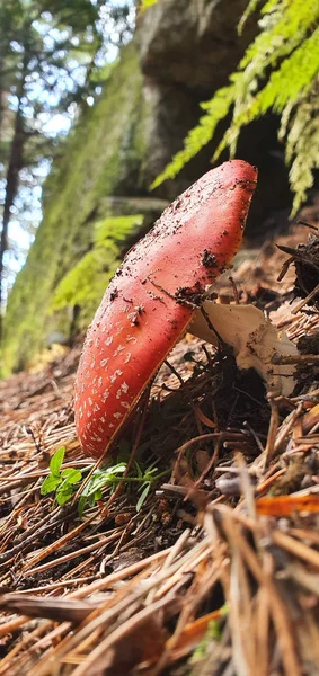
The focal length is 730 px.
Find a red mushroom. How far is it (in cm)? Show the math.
Position in the image: (158, 298)
Edges: (79, 437), (239, 160)
Size in pixels = √((239 − 79)² + (437 − 160)²) = 320 px
Actual size ≈ 11.7 cm
Depth = focal length × actual size ÷ size in pixels = 730 × 11.7 ÷ 320 = 26.7 cm
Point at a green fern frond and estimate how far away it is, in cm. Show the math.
Position in the image: (200, 132)
Edges: (152, 188), (233, 87)
Size in pixels = √((233 − 152)² + (188 − 87)²) = 129 px
Actual size ≈ 8.8 cm
Depth = focal length × actual size ÷ size in pixels = 730 × 8.8 ÷ 129 = 49.8 cm
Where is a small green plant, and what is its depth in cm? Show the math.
Position in the image: (97, 481)
Edges: (42, 485), (168, 472)
Size in pixels = √((168 − 42)² + (485 − 472)²) = 127 px
Actual size ≈ 4.9 cm
Depth = focal length × actual size ÷ size in pixels = 730 × 4.9 ÷ 127 = 28.2 cm
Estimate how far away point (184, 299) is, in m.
0.25
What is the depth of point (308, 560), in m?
0.17
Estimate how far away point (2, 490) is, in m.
0.33
